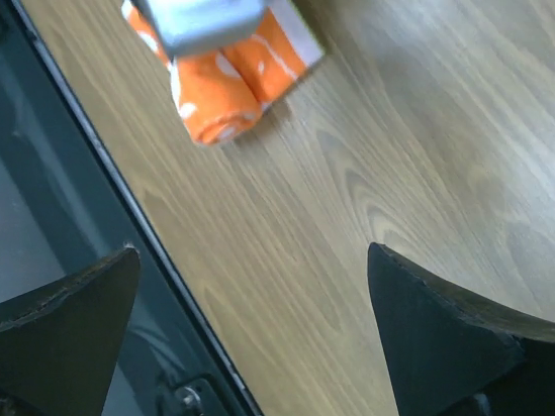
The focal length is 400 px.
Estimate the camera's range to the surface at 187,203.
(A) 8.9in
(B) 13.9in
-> B
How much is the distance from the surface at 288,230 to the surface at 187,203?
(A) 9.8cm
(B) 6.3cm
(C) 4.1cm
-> A
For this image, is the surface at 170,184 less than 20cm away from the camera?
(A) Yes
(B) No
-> B
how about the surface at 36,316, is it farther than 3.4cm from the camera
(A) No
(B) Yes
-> B
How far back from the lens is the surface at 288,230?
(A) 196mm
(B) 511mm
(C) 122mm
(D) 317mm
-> D
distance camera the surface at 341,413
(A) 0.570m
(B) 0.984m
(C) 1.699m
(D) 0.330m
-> D
